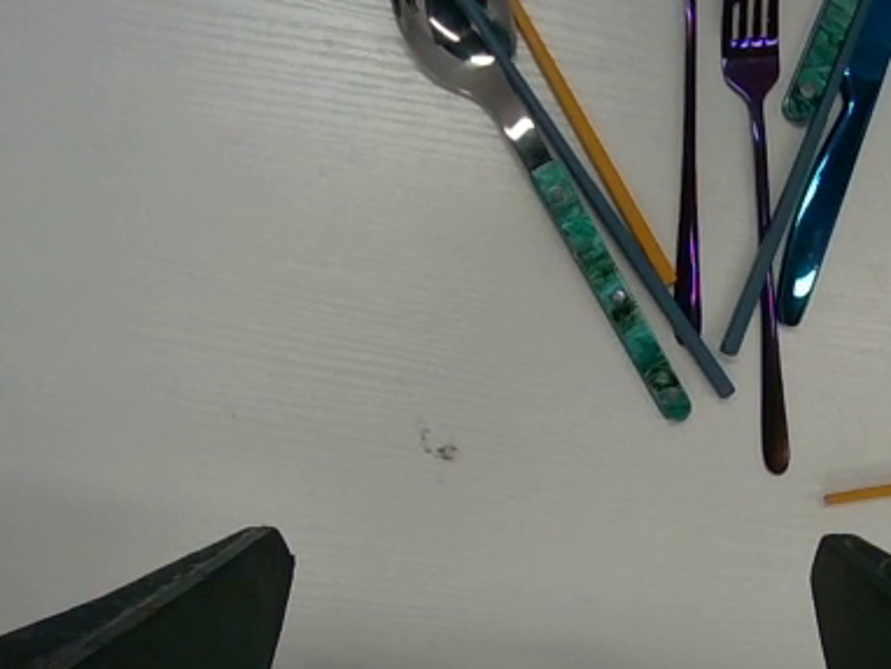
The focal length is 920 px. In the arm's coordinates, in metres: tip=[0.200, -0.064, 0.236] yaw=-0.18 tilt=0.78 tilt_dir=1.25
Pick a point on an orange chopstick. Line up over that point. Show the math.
Orange chopstick: pixel (584, 129)
Going straight down, the gripper lands at: (491, 428)
Gap right in the picture ≈ 0.037 m
Gap up in the picture ≈ 0.117 m
Picture right, in the arm's axes = (cos(yaw), sin(yaw)) = (cos(-0.18), sin(-0.18)) = (0.984, -0.179)
Picture up, in the arm's axes = (-sin(yaw), cos(yaw)) = (0.179, 0.984)
Move = gap right × picture right + gap up × picture up = 0.037 × (0.984, -0.179) + 0.117 × (0.179, 0.984) = (0.057, 0.109) m
Target = tip + move = (0.200, -0.064) + (0.057, 0.109) = (0.257, 0.045) m
Distance to move = √(0.057² + 0.109²) = 0.123 m
Lined up before the move (within 0.02 m)? 0.123 ≥ 0.02, so no
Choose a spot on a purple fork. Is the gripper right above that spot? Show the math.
Purple fork: pixel (749, 12)
Going straight down, the gripper lands at: (491, 428)
Gap right in the picture ≈ 0.102 m
Gap up in the picture ≈ 0.165 m
Picture right, in the arm's axes = (cos(yaw), sin(yaw)) = (cos(-0.18), sin(-0.18)) = (0.984, -0.179)
Picture up, in the arm's axes = (-sin(yaw), cos(yaw)) = (0.179, 0.984)
Move = gap right × picture right + gap up × picture up = 0.102 × (0.984, -0.179) + 0.165 × (0.179, 0.984) = (0.130, 0.144) m
Target = tip + move = (0.200, -0.064) + (0.130, 0.144) = (0.330, 0.080) m
Distance to move = √(0.130² + 0.144²) = 0.194 m
Lined up (within 0.02 m)? 0.194 ≥ 0.02, so no
